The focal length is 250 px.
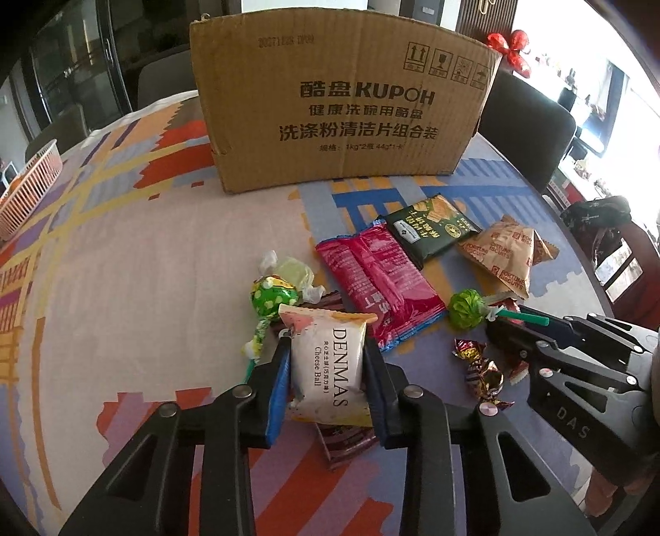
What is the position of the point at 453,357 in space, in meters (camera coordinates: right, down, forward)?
(0.077, 0.047, 0.137)

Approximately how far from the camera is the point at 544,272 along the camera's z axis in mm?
175

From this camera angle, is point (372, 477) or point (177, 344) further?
point (177, 344)

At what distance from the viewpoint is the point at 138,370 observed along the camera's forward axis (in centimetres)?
12.2

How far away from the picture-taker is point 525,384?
0.125 metres

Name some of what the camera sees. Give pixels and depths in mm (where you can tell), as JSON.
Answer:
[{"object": "colourful patterned cloth", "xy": [123, 256], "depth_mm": 164}, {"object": "large cardboard box", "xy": [342, 107], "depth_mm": 146}, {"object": "black bag", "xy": [594, 215]}, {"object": "dark striped packet", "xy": [346, 443], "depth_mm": 105}, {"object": "pink basket", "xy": [29, 185]}, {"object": "pink packet", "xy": [380, 284], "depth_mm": 143}]

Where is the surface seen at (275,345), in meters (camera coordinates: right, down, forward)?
(-0.029, 0.037, 0.137)

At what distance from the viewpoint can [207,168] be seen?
0.221 metres

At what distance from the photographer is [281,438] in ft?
0.368

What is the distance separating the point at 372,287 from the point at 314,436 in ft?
0.288

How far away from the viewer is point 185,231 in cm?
17.7

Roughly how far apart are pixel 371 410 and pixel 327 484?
5.9cm

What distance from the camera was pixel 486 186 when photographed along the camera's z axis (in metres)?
0.230

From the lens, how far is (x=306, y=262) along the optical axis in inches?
6.57

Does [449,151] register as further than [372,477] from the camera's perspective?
Yes

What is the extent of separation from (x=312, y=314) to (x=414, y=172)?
7.04 inches

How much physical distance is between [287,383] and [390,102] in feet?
0.617

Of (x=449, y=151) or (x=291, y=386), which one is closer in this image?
(x=291, y=386)
